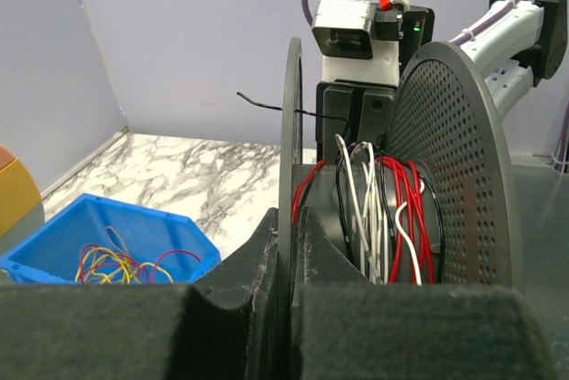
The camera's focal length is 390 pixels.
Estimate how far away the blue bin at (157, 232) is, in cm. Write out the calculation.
Real size ~ 24.3 cm
Edge pixels: (26, 239), (206, 237)
Apparent size = sqrt((206 - 26)**2 + (239 - 237)**2) = 180 px
Distance from the camera = focal length * real size / apparent size = 390 * 24.3 / 180 = 52.6 cm
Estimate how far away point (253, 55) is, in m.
0.852
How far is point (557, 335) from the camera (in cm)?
49.0
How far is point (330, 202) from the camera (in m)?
0.160
